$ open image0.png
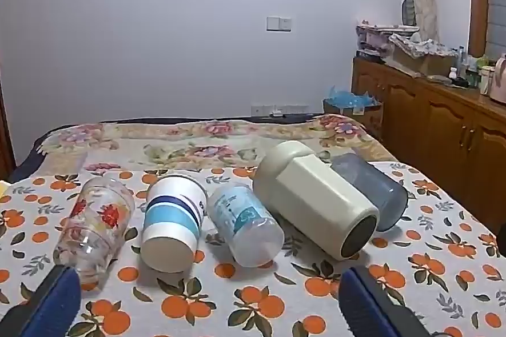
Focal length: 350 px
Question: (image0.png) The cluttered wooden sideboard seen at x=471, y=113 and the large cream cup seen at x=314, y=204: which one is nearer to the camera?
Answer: The large cream cup.

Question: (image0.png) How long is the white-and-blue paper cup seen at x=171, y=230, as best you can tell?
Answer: Approximately 10.6 centimeters.

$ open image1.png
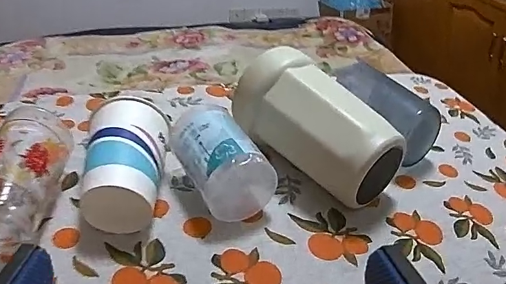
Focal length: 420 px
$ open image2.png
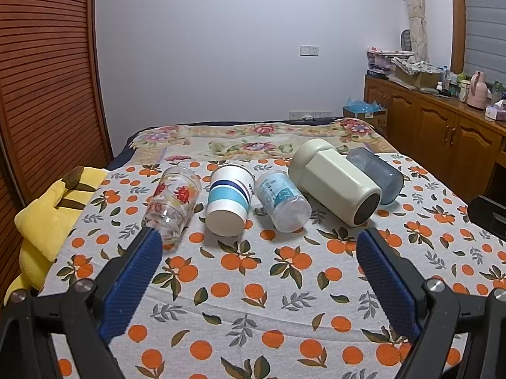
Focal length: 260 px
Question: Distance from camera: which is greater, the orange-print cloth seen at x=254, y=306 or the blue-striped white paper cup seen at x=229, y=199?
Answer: The blue-striped white paper cup.

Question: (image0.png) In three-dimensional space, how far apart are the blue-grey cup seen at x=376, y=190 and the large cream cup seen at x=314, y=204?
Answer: Approximately 10.1 centimeters.

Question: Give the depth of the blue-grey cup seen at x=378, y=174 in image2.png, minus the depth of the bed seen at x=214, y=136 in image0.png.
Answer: -103.0 centimeters.

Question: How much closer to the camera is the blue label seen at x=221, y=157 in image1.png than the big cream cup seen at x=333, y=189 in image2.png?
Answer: 5.9 centimeters.

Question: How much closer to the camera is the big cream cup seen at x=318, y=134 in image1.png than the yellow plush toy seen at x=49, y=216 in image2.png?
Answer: 12.2 centimeters.

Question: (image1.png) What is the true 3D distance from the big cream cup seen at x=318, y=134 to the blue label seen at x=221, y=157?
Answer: Approximately 7.5 centimeters.

